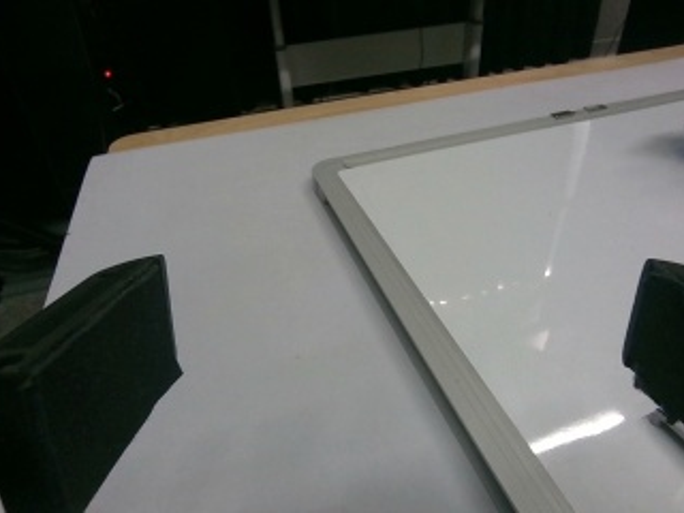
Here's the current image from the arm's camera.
Q: Which lies at a shorter distance from the camera: point (75, 368) or point (576, 456)?
A: point (75, 368)
Q: the depth at point (458, 402)? Roughly is fine.
A: 7 in
Q: What's the z-distance of point (99, 285) from the camera? Roughly is fine.
A: 3 in
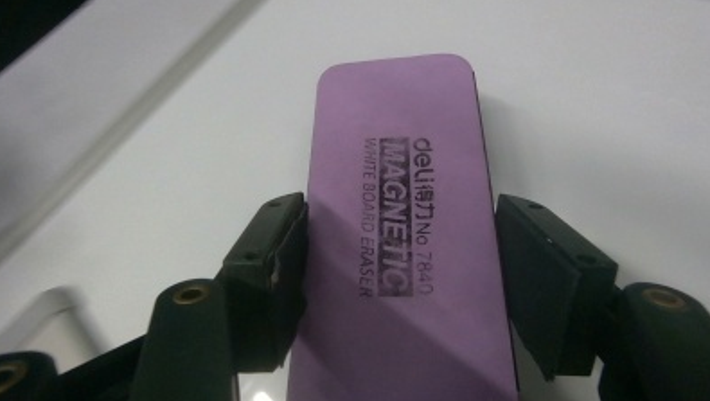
Q: Which lies at a shorter distance from the camera: point (220, 227) or point (682, 110)?
A: point (682, 110)
Q: the depth at point (558, 319)? Roughly is fine.
A: 3 in
Q: What's the z-distance of point (464, 322) from the camera? Roughly is fine.
A: 3 in
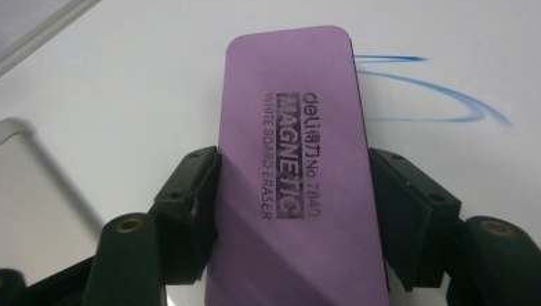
Q: Which lies at a shorter distance from the camera: point (137, 36) or point (359, 117)?
A: point (359, 117)
Q: the depth at point (28, 68)? Roughly is fine.
A: 7 in
Q: What's the z-distance of point (410, 8) from the camera? Roughly is fine.
A: 6 in
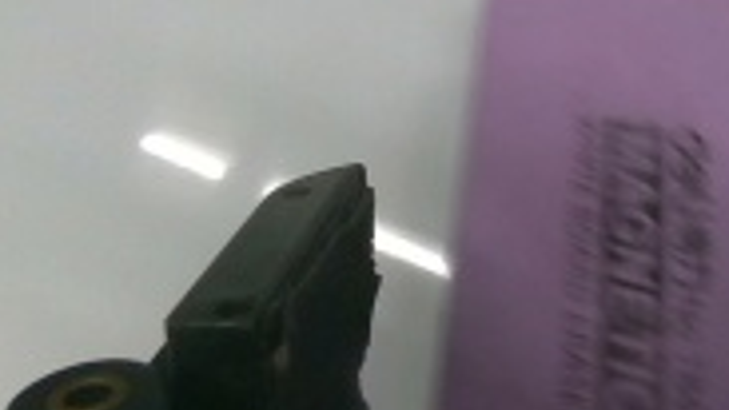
Q: Which lies at a shorter distance from the camera: point (49, 304) or point (141, 21)?
A: point (49, 304)
Q: the depth at point (320, 364)? Roughly is fine.
A: 3 in
Q: What's the z-distance of point (77, 212) from the camera? Roughly is fine.
A: 6 in
